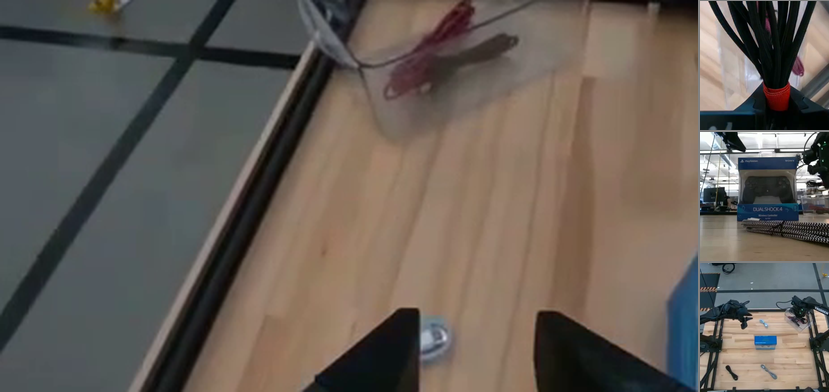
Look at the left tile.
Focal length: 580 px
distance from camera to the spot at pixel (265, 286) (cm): 48
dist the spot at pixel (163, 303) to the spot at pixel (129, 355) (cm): 15
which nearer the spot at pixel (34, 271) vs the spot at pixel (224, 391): spot at pixel (224, 391)
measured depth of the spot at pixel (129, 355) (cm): 146
